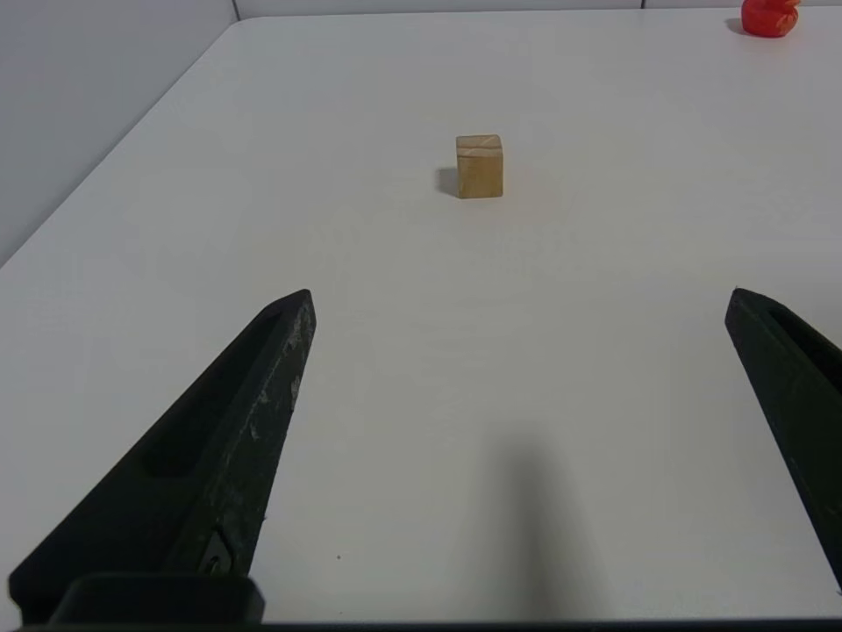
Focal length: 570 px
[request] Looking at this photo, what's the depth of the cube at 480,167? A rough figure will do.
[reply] 31 centimetres
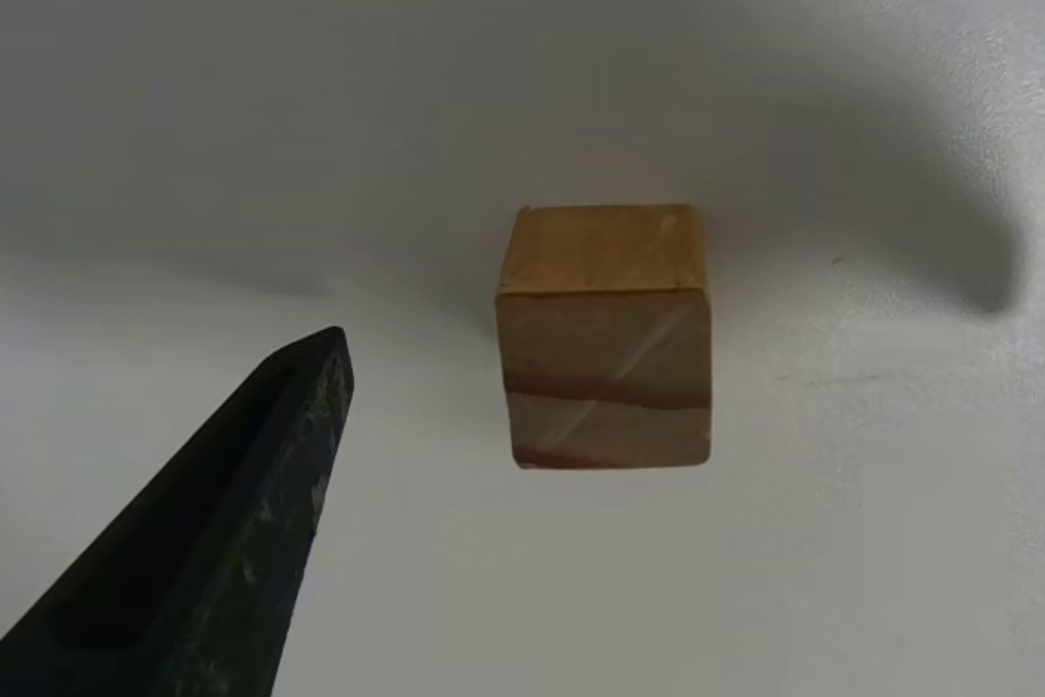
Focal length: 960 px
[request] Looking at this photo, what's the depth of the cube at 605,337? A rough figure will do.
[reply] 11 centimetres
